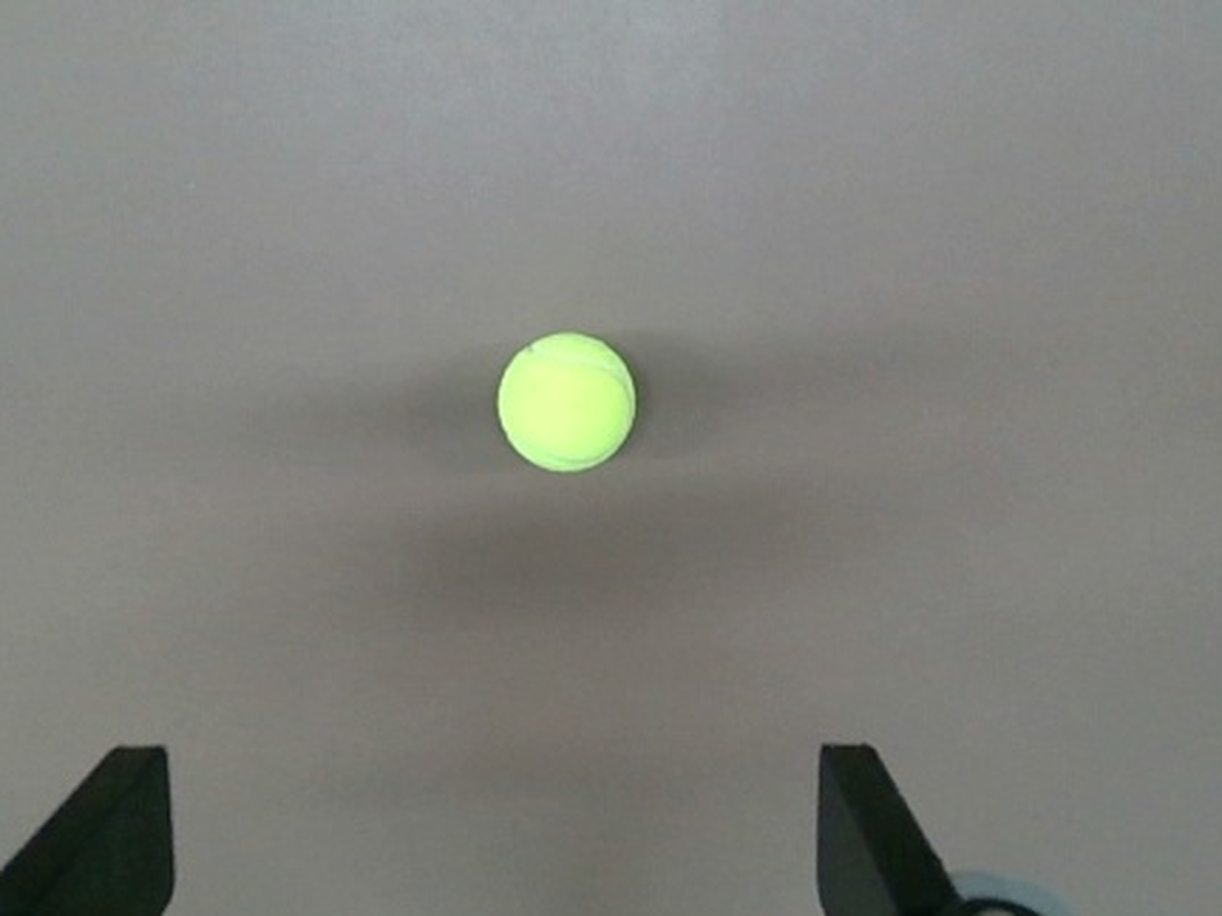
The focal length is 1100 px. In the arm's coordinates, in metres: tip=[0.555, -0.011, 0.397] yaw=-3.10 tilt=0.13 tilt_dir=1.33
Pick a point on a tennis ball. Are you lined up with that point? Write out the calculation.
Tennis ball: at (568, 384)
Spot straight below the gripper: (575, 308)
Offset right in the picture ≈ -0.001 m
Offset up in the picture ≈ -0.020 m
Picture right, in the arm's axes = (cos(yaw), sin(yaw)) = (cos(-3.10), sin(-3.10)) = (-0.999, -0.042)
Picture up, in the arm's axes = (-sin(yaw), cos(yaw)) = (0.042, -0.999)
Move = offset right · picture right + offset up · picture up = -0.001 · (-0.999, -0.042) + (-0.020) · (0.042, -0.999) = (0.000, 0.020) m
Goal = tip + move = (0.555, -0.011) + (0.000, 0.020) = (0.555, 0.009) m
Length of the move = √(0.000² + 0.020²) = 0.02000 m
Lined up (within 0.02 m)? 0.02000 ≥ 0.02, so no
